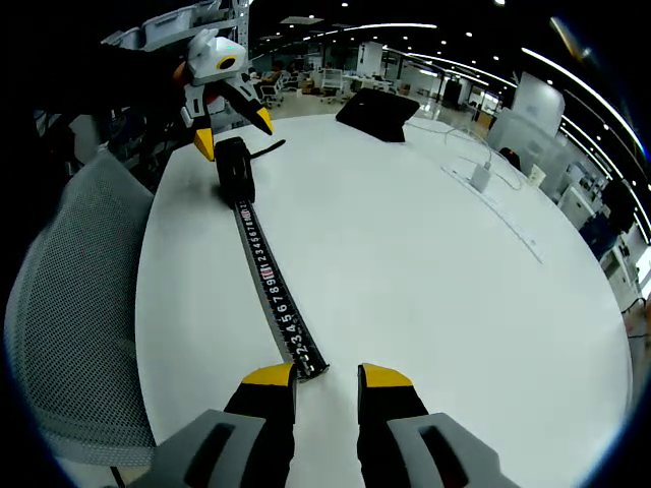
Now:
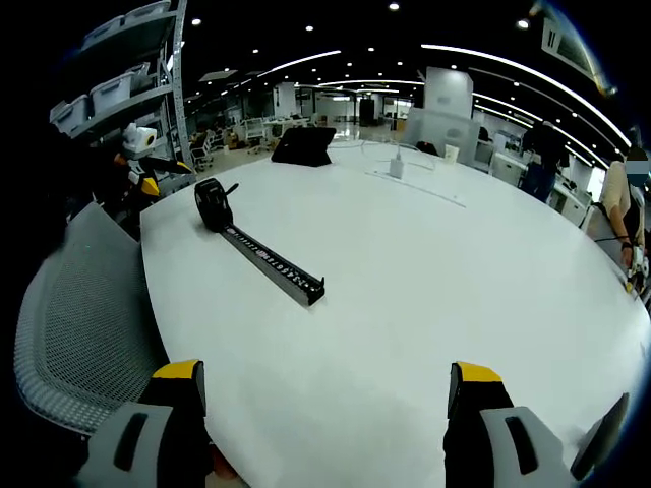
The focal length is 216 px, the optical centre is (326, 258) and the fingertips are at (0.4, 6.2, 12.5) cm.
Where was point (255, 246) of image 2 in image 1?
[261, 248]
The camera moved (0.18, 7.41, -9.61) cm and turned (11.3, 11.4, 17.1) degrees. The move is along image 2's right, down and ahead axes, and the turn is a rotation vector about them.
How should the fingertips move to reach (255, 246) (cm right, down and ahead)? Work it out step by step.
In image 1: (261, 248)
Lens distortion: small
Without the rotation = (261, 248) rotated by (-11.3, -11.4, -17.1) degrees = (216, 320)
Disparity in y = 320 - 246 = 74 px
Pixels from centre = 320 - 258 = 62 px
Depth = (focal length * move down - pixels from centre * move ahead) / disparity = (216 * 7.41 - 62 * (-9.61)) / 74 = (1600.56 - (-595.82)) / 74 = 2196.38 / 74 = 29.7 cm
Right of the camera ~ -10.1 cm
Down from the camera ~ -1.7 cm
From the fingertips = (right, down, depth) - fingertips = (-10.1, -1.7, 29.7) - (0.4, 6.2, 12.5) = (-10.5, -7.9, 17.2) cm
Is that point where the fingertips would close? no
